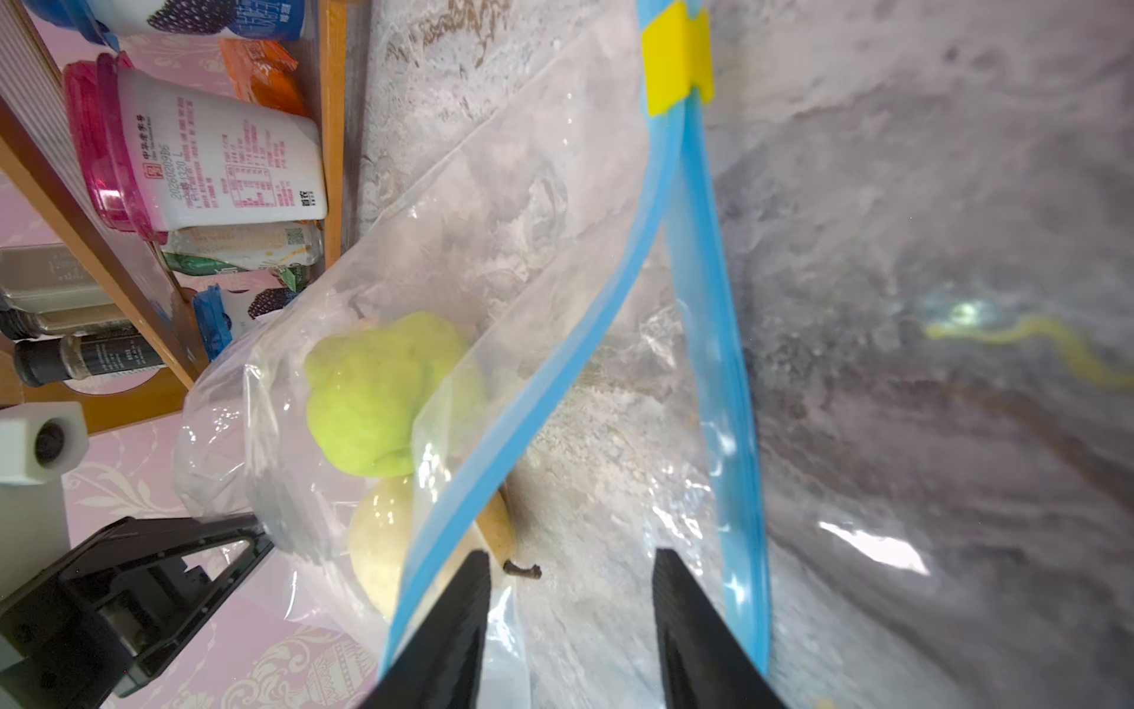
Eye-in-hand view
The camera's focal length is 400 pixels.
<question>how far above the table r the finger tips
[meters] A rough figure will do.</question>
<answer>0.04 meters</answer>
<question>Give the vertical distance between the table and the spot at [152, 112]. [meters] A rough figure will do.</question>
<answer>0.10 meters</answer>
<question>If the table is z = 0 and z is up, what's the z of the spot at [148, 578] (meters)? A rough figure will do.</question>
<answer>0.16 meters</answer>
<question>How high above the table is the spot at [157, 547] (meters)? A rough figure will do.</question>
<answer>0.15 meters</answer>
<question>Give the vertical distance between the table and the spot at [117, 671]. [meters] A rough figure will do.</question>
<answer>0.17 meters</answer>
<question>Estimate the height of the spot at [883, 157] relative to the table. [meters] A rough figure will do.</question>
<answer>0.00 meters</answer>
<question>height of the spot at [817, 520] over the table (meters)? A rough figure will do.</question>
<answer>0.00 meters</answer>
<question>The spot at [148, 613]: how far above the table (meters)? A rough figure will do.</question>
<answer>0.16 meters</answer>
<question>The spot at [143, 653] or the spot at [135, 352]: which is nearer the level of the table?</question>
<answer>the spot at [143, 653]</answer>
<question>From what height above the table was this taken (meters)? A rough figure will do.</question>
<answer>0.08 meters</answer>
